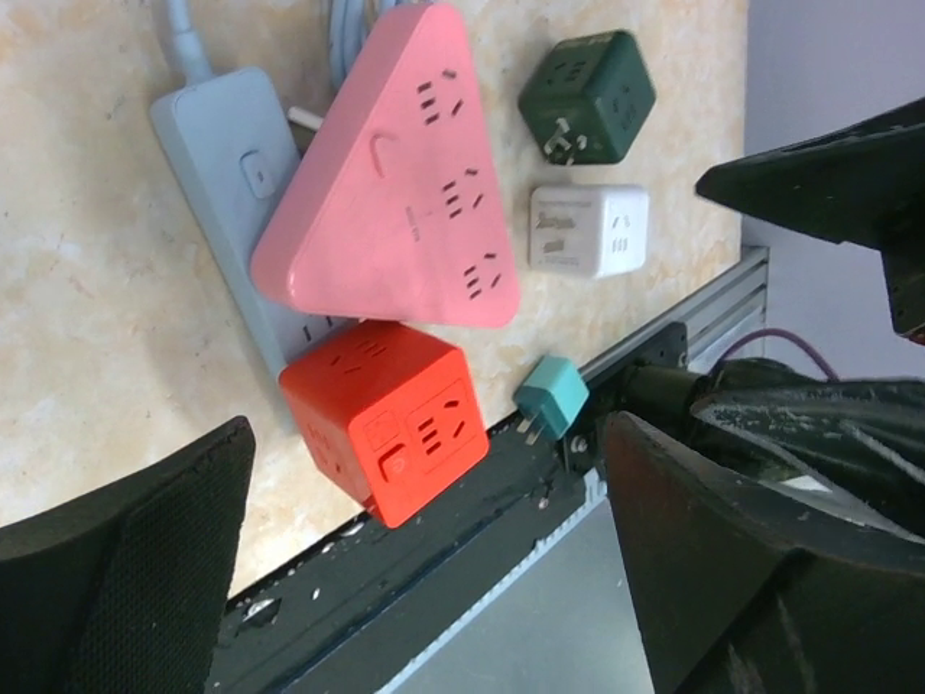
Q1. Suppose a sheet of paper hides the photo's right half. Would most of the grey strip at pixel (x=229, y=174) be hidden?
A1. no

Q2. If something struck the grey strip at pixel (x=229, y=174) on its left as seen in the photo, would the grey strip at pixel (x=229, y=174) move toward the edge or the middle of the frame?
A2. the middle

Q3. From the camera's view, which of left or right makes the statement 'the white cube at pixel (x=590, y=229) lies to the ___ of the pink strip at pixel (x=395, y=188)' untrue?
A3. left

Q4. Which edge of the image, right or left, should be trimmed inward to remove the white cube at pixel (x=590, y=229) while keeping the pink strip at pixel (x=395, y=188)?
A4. right

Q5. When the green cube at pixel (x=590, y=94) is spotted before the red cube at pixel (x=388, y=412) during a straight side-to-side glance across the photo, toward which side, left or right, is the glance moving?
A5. left

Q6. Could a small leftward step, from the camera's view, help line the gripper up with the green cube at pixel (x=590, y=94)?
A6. no

